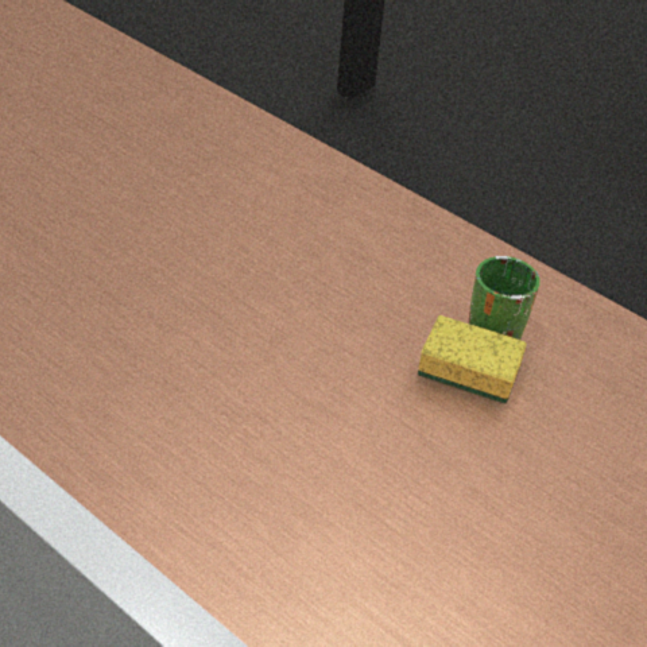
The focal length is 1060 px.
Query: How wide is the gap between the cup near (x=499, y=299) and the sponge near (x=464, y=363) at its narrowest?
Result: 0.2in.
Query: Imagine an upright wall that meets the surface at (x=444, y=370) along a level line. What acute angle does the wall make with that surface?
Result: 1 deg.
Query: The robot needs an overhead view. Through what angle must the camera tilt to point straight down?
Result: 47 deg.
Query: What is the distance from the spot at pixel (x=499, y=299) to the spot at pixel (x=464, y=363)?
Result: 2.7in.
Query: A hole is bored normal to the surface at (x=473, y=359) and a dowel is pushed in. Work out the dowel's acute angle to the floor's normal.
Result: 1 deg.
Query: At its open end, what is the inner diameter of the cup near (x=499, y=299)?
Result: 2.2in.
